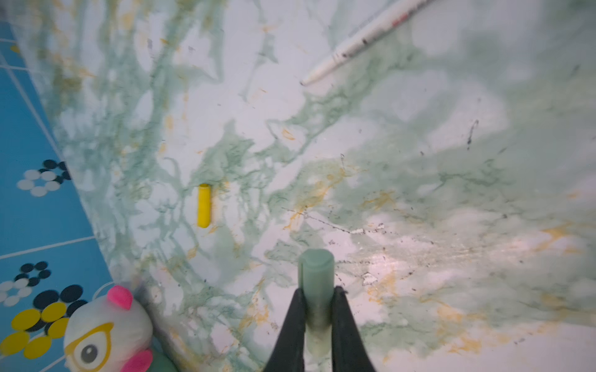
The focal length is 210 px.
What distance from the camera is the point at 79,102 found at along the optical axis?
29.9 cm

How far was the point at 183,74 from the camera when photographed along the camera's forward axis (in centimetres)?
19.7

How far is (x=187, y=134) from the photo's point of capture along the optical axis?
21.1 centimetres

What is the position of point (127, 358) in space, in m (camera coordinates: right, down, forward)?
(-0.247, 0.223, 0.280)

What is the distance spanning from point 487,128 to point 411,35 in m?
0.062

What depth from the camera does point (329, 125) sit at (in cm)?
14.6

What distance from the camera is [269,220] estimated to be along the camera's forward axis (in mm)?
187

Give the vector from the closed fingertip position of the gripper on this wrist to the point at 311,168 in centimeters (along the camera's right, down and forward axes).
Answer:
(0.1, -6.1, 6.3)

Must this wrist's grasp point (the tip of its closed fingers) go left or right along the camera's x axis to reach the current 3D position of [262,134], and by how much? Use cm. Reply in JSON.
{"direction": "left", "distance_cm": 3.9}

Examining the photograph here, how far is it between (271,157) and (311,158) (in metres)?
0.036

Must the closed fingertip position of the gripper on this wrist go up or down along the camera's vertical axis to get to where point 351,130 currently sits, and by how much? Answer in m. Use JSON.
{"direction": "up", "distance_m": 0.083}

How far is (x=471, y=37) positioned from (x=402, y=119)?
0.047m

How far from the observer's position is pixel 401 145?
0.129 m

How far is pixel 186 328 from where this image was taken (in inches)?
11.53

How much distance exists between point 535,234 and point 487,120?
0.204 feet

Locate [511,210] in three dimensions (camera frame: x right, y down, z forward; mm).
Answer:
(109, 14, 112)

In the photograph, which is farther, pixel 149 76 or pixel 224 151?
pixel 149 76

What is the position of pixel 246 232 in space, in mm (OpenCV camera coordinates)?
(-62, 46, 202)

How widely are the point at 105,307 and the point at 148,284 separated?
0.049 m

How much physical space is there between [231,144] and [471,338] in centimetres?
22.1

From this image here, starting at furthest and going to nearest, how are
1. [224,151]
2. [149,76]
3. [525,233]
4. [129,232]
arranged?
[129,232] → [149,76] → [224,151] → [525,233]

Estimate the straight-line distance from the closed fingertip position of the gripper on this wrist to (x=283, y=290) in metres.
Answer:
0.114

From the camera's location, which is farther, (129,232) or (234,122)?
(129,232)

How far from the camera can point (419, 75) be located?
0.387ft

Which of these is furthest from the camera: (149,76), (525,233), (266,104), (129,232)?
(129,232)

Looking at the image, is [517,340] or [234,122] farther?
[234,122]

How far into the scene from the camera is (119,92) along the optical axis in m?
0.250
